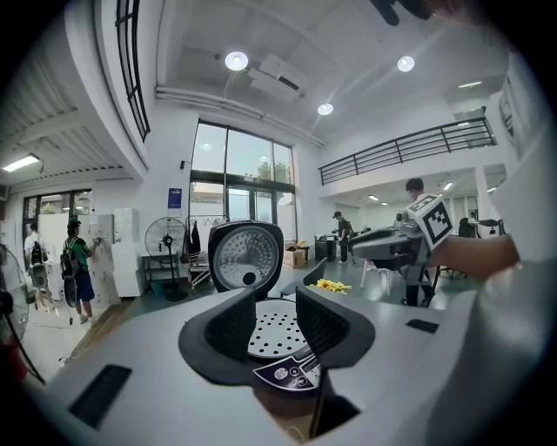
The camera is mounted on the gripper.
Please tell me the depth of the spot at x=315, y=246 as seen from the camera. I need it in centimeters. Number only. 440.7
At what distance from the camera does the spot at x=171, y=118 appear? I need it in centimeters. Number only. 233.5
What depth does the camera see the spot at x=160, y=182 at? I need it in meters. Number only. 2.323
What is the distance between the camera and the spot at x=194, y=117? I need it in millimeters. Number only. 2710
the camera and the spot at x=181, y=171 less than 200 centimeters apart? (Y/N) N
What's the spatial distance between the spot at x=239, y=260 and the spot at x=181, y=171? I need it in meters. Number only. 3.309
